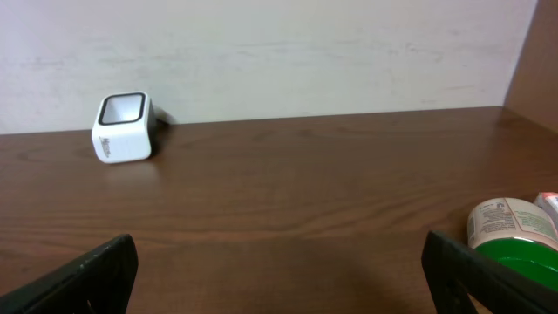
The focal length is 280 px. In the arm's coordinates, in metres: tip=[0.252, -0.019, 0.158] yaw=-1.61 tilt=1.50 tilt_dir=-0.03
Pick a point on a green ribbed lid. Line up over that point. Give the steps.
Green ribbed lid: pixel (527, 256)
Going straight down, the gripper lands: below the picture
Error right in the picture ≈ 0.191 m
Error up in the picture ≈ 0.092 m
Picture right, in the arm's axes = (cos(yaw), sin(yaw)) = (cos(-1.61), sin(-1.61)) = (-0.039, -0.999)
Picture up, in the arm's axes = (-sin(yaw), cos(yaw)) = (0.999, -0.039)
Move = error right * picture right + error up * picture up = 0.191 * (-0.039, -0.999) + 0.092 * (0.999, -0.039) = (0.084, -0.194) m
New position = tip + move = (0.252, -0.019) + (0.084, -0.194) = (0.336, -0.213) m
Distance to move = sqrt(0.084^2 + (-0.194)^2) = 0.211 m
Lined up before moving (within 0.02 m)? 0.211 >= 0.02, so no
